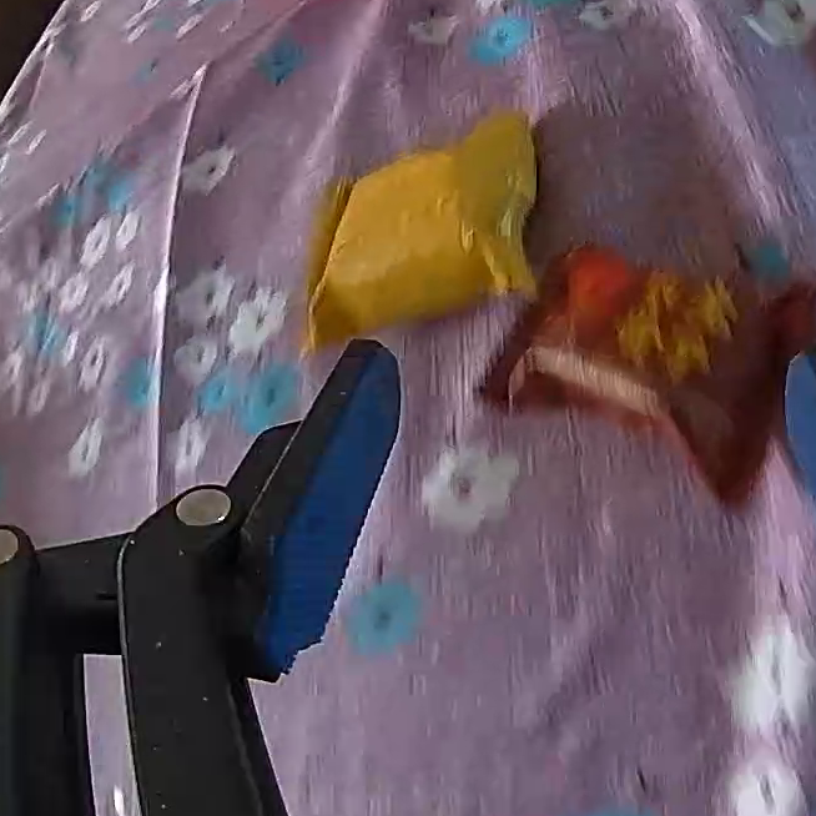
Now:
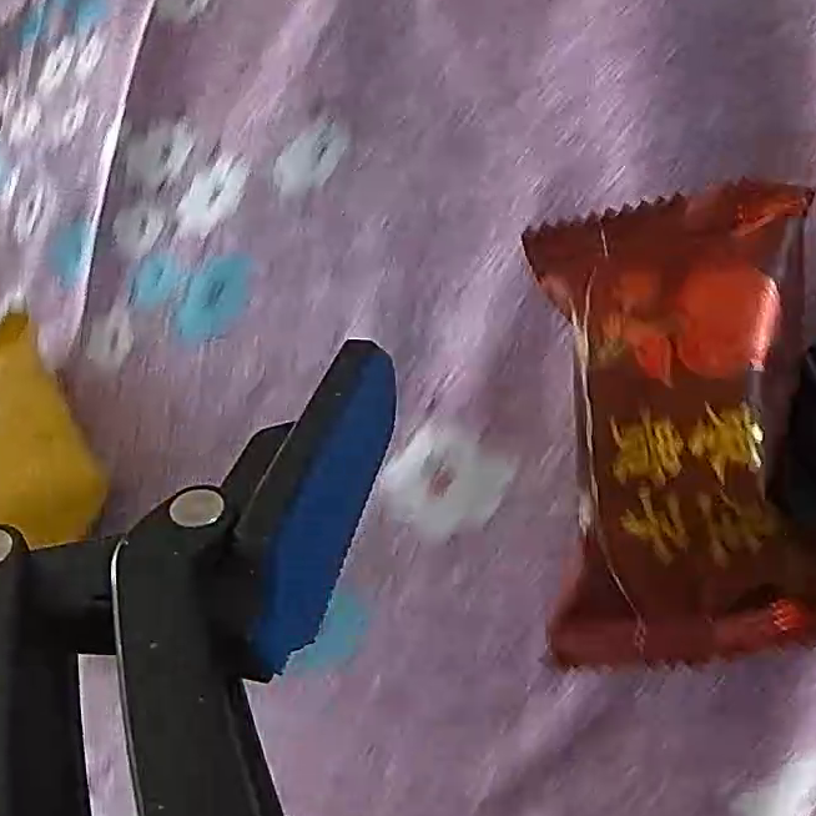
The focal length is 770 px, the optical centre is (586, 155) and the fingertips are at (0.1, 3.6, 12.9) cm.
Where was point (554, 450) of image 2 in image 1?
[545, 446]
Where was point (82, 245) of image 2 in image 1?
[149, 379]
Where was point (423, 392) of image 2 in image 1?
[442, 427]
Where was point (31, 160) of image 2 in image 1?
[86, 322]
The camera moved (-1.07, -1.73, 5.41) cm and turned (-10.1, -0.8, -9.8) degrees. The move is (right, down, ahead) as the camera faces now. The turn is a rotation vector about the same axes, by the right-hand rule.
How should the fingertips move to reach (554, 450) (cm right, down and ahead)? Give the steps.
Match in image 1: (545, 446)
Lens distortion: small
Corrected for the turn = (545, 446) rotated by (10.1, 0.8, 9.8) degrees = (522, 290)
Parallax in y = 290 - 450 = -160 px
Pixels from centre = 290 - 155 = 135 px
Depth = (focal length * move down - pixels from centre * move ahead) / parallax = (770 * (-1.73) - 135 * 5.41) / (-160) = (-1332.1 - 730.35) / (-160) = -2062.45 / (-160) = 12.9 cm
Right of the camera: about -0.6 cm
Down from the camera: about 5.2 cm
Offset = (right, down, depth) - fingertips = (-0.6, 5.2, 12.9) - (0.1, 3.6, 12.9) = (-0.7, 1.6, 0.0) cm
Between the fingers? maybe
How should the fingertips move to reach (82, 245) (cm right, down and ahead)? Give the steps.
Match in image 1: (149, 379)
Lens distortion: too large to triangulate
Depth by eye: about 20.2 cm
Right of the camera: about -15.8 cm
Down from the camera: about 2.8 cm
Offset = (right, down, depth) - fingertips = (-15.8, 2.8, 20.2) - (0.1, 3.6, 12.9) = (-15.9, -0.8, 7.3) cm
Between the fingers? no
